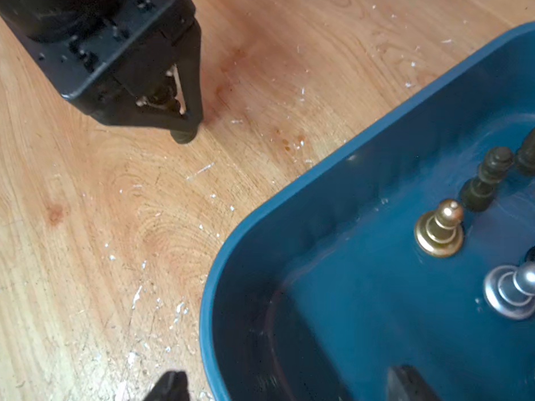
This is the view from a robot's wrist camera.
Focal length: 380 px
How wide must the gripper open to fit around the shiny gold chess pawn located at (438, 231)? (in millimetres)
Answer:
roughly 25mm
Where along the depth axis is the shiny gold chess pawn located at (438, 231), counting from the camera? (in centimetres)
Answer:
roughly 20.8cm
